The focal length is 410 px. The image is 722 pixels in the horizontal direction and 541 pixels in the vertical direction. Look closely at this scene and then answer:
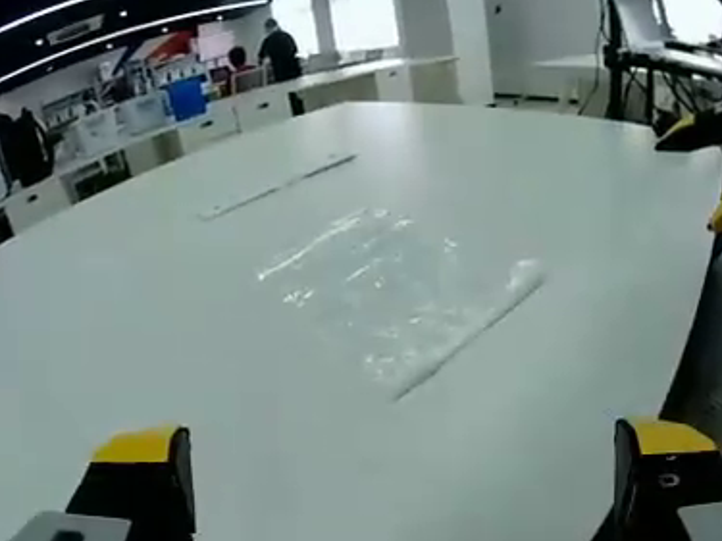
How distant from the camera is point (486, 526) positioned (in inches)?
6.41

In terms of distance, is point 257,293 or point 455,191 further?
point 455,191

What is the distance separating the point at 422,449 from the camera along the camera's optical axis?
21.2 cm

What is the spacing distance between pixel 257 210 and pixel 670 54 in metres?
0.940

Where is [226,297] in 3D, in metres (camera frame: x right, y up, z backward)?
(-0.134, -0.028, -0.389)

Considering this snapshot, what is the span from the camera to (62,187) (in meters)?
1.762

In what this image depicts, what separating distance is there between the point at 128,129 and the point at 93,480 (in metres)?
2.631

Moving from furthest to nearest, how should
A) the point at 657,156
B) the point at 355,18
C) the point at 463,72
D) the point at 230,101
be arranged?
the point at 355,18 → the point at 463,72 → the point at 230,101 → the point at 657,156

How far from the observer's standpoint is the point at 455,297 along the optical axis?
0.324 m

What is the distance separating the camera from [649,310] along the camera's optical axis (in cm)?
25.2

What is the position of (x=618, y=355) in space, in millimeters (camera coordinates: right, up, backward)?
(170, -60, -229)

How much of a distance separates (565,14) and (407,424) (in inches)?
198.34

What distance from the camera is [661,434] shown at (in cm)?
7.8

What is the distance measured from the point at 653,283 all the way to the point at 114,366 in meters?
0.477

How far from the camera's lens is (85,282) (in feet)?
1.607

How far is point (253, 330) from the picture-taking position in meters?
0.338

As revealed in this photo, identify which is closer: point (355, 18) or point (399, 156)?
point (399, 156)

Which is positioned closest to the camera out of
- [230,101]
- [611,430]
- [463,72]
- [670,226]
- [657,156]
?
[611,430]

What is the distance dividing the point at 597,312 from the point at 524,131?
0.553 m

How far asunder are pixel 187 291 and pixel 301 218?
179 millimetres

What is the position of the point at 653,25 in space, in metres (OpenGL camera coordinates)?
(0.764, 0.640, -0.724)

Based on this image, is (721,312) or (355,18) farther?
(355,18)

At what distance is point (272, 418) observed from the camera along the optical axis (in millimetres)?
252
